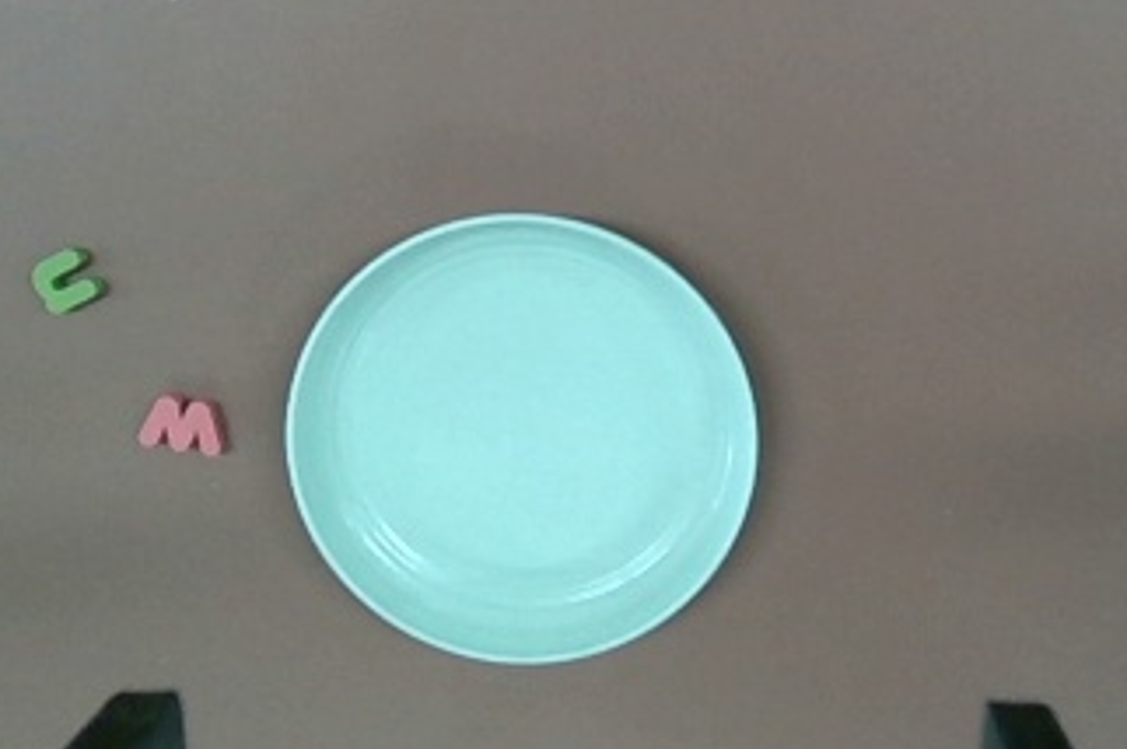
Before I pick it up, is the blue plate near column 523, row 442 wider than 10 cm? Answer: Yes
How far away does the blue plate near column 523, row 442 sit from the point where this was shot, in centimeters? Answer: 59
